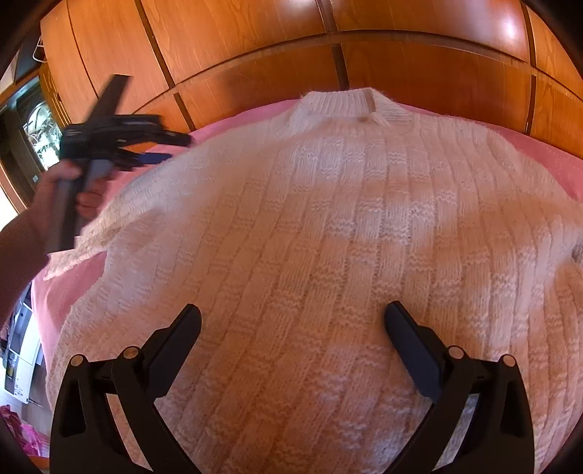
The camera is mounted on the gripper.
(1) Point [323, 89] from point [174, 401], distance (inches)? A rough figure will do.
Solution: 20
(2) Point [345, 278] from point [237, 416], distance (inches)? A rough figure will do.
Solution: 4
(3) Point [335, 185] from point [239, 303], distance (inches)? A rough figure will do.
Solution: 4
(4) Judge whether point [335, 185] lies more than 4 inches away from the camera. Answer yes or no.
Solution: Yes.
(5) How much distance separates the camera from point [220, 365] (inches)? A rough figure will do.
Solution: 4
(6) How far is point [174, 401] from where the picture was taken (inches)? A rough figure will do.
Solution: 4
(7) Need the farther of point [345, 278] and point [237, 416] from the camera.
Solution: point [345, 278]
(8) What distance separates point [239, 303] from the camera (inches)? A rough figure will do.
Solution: 5
